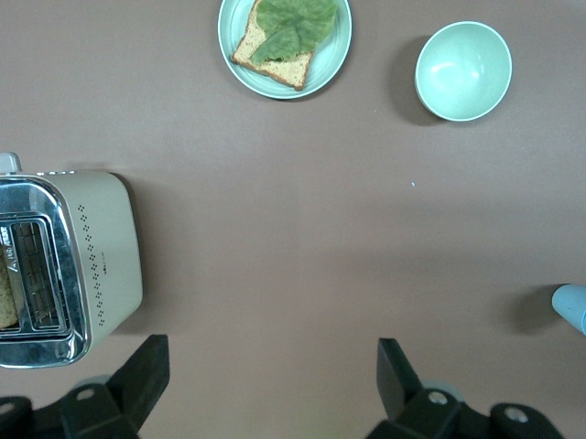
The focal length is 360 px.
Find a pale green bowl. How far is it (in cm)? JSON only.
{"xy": [464, 64], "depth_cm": 53.6}
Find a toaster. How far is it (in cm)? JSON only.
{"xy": [71, 279], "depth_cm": 44.0}
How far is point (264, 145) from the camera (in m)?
0.578
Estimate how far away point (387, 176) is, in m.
0.582
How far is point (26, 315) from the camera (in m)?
0.454
